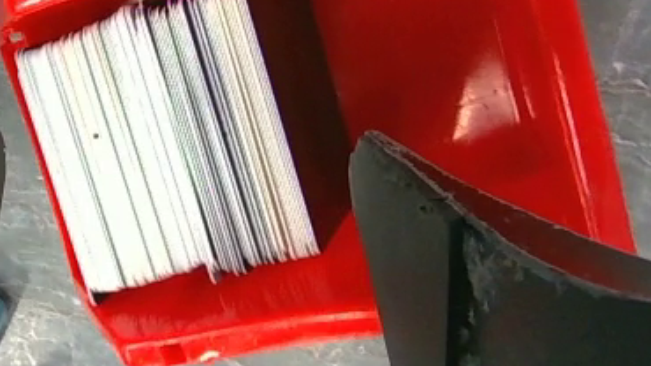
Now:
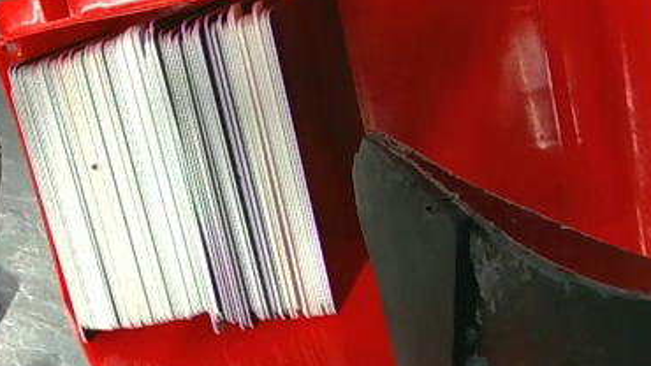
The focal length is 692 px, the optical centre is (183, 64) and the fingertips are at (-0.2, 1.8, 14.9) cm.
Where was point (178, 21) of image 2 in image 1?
out of view
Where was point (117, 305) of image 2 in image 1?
[122, 266]
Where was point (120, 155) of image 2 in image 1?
[119, 124]
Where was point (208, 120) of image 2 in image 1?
[196, 86]
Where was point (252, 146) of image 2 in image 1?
[236, 107]
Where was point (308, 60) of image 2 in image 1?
[281, 30]
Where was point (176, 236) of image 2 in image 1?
[173, 197]
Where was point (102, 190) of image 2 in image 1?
[104, 159]
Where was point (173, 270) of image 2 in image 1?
[172, 228]
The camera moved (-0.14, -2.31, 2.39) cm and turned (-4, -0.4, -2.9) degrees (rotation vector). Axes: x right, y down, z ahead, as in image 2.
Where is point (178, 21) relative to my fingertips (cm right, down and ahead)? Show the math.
In image 1: out of view, so can't triangulate
Depth ≈ 18.6 cm
Right of the camera = (x - centre x) × depth / focal length = (178 - 183) × 18.6 / 692 = -0.1 cm
Down from the camera = (y - centre y) × depth / focal length = (21 - 64) × 18.6 / 692 = -1.2 cm
Offset = (right, down, depth) - fingertips = (-0.1, -1.2, 18.6) - (-0.2, 1.8, 14.9) = (0.1, -3.0, 3.7) cm
Between the fingers? no
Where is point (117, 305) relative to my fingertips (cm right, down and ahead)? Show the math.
In image 1: (122, 266)
Lens distortion: small
Corrected for the turn = (122, 266) rotated by (4, 0.4, 2.9) degrees = (119, 211)
Shift in y = 211 - 305 = -94 px
Pixels from centre = 211 - 64 = 147 px
Depth = (focal length × move down - pixels from centre × move ahead) / shift = (692 × (-2.31) - 147 × 2.39) / (-94) = (-1598.52 - 351.33) / (-94) = -1949.85 / (-94) = 20.7 cm
Right of the camera = (x - centre x) × depth / focal length = (117 - 183) × 20.7 / 692 = -2.0 cm
Down from the camera = (y - centre y) × depth / focal length = (305 - 64) × 20.7 / 692 = 7.2 cm
Offset = (right, down, depth) - fingertips = (-2.0, 7.2, 20.7) - (-0.2, 1.8, 14.9) = (-1.8, 5.4, 5.8) cm
Between the fingers? no
